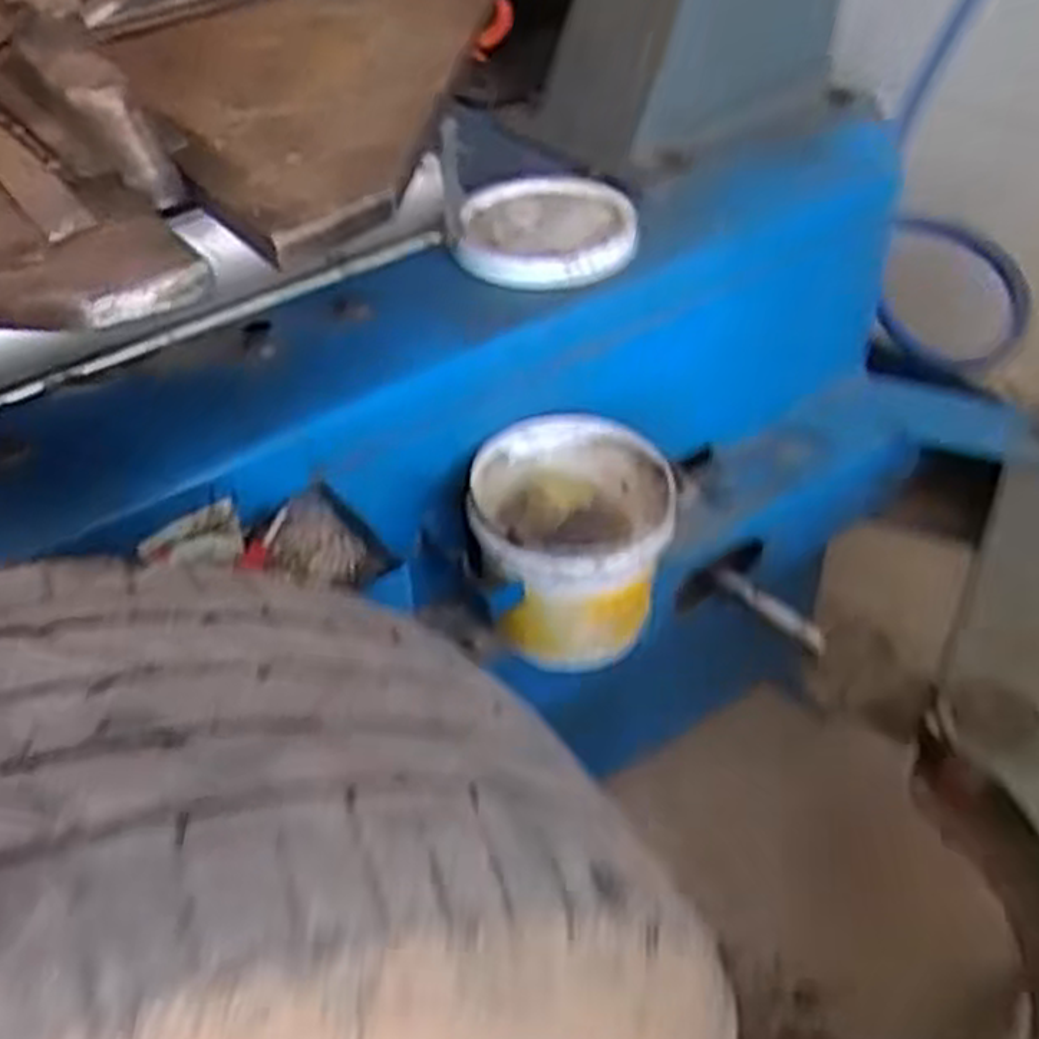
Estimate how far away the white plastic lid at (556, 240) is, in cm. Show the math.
Edges: (457, 233), (638, 233)
Actual span ≈ 12.5 cm
Apparent span = 638 - 457 = 181 px
Focal length ≈ 1140 px
Distance = focal length · actual span / apparent span = 1140 · 12.5 / 181 = 78.7 cm
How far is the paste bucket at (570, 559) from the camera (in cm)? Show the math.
Edges: (570, 414), (570, 673)
Actual span ≈ 16.8 cm
Apparent span = 673 - 414 = 259 px
Distance = focal length · actual span / apparent span = 1140 · 16.8 / 259 = 73.9 cm
